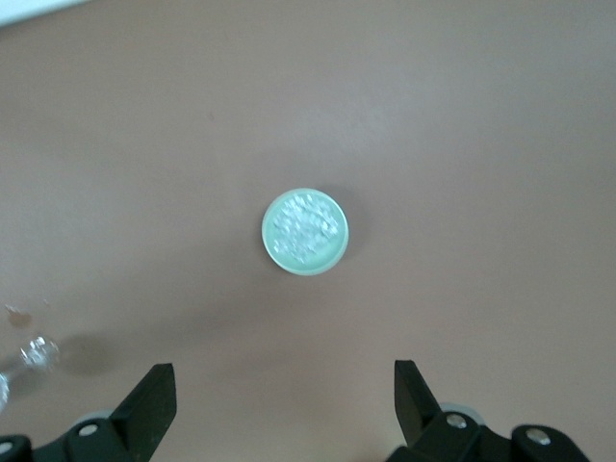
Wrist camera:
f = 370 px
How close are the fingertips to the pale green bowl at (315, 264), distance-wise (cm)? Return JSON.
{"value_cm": 44.5}
